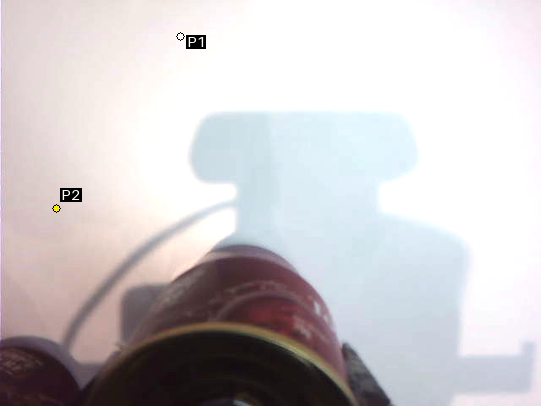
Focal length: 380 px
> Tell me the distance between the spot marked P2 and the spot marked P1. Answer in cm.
7.8 centimetres
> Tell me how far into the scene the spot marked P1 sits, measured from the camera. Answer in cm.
14.0 centimetres
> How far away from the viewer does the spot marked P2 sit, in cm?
14.2 centimetres
